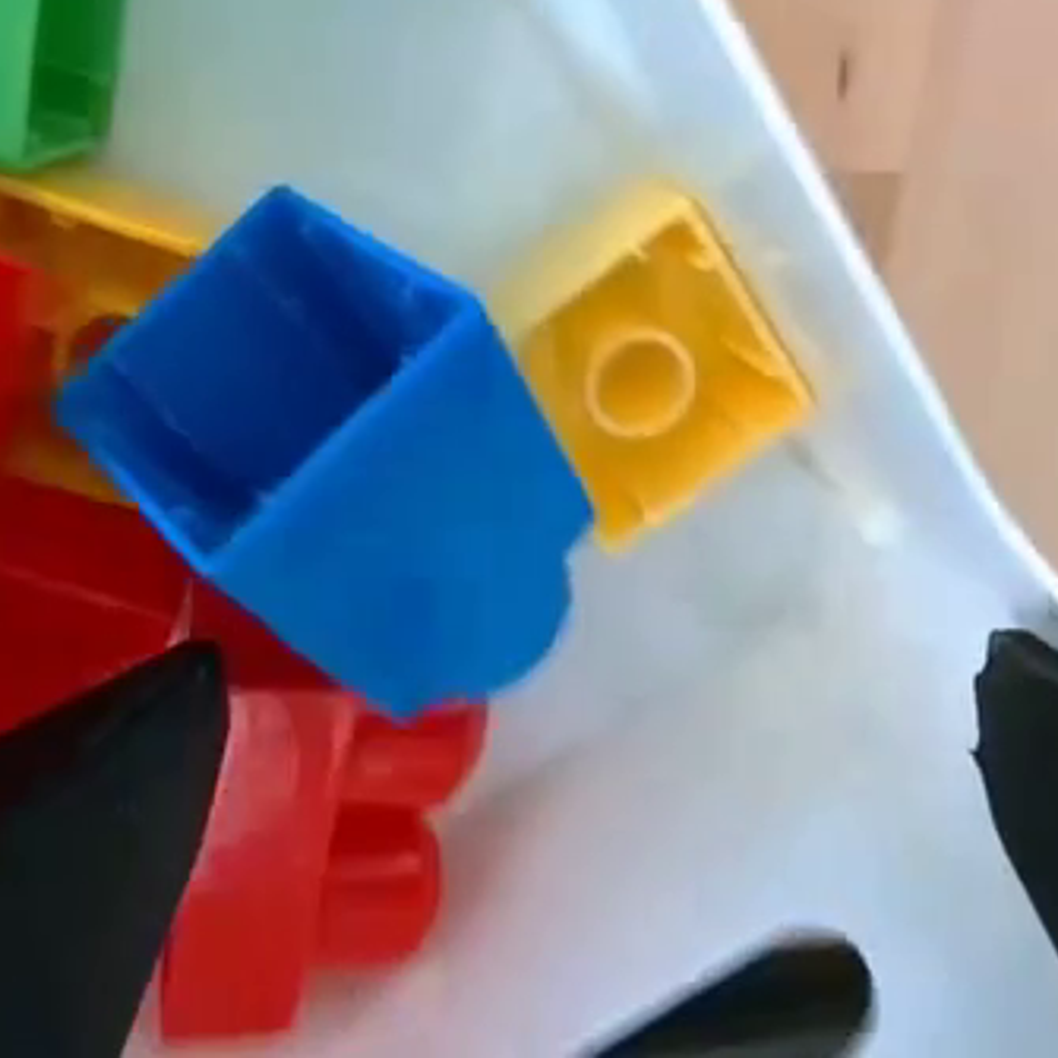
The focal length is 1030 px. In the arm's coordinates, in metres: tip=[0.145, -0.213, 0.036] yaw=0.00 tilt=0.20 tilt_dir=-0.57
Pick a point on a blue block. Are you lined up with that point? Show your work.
Blue block: at (326, 491)
Where the gripper would land: (519, 497)
Error right in the picture ≈ -0.026 m
Error up in the picture ≈ 0.029 m
Picture right, in the arm's axes = (cos(yaw), sin(yaw)) = (cos(0.00), sin(0.00)) = (1.000, 0.000)
Picture up, in the arm's axes = (-sin(yaw), cos(yaw)) = (0.000, 1.000)
Move = error right × picture right + error up × picture up = -0.026 × (1.000, 0.000) + 0.029 × (0.000, 1.000) = (-0.026, 0.029) m
Target = tip + move = (0.145, -0.213) + (-0.026, 0.029) = (0.119, -0.184) m
Distance to move = √((-0.026)² + 0.029²) = 0.039 m
Lined up (within 0.02 m)? 0.039 ≥ 0.02, so no
